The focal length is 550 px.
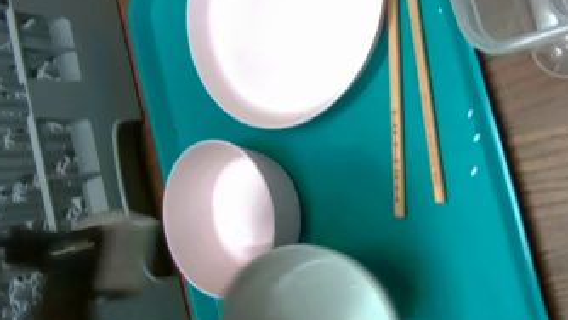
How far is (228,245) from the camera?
0.47 metres

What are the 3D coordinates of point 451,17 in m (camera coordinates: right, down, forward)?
(0.109, -0.092, 0.349)

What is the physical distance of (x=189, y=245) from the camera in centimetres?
46.2

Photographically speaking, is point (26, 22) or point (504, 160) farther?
point (26, 22)

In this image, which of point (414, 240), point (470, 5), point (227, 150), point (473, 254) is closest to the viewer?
point (470, 5)

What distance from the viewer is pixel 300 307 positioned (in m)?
0.38

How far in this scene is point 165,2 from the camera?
0.53m

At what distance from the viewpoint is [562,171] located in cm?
30.8

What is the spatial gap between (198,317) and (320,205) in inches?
6.42

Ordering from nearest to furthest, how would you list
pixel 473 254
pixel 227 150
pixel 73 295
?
pixel 73 295, pixel 473 254, pixel 227 150

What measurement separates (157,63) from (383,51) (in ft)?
0.79

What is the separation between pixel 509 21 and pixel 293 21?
17.9cm

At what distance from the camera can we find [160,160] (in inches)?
20.17

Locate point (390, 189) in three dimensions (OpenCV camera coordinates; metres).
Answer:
(0.075, 0.021, 0.378)

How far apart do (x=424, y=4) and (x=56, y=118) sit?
1.059 ft

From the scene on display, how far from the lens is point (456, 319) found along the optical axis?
0.35 meters

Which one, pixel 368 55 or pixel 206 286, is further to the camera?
pixel 206 286

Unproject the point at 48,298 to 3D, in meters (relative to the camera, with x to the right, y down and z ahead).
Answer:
(-0.114, 0.068, 0.283)

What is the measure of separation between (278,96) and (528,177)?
0.20 metres

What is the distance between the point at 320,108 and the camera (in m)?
0.40

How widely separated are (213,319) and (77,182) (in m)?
0.17

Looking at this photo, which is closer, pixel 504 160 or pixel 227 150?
pixel 504 160

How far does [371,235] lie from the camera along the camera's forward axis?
39.0 cm
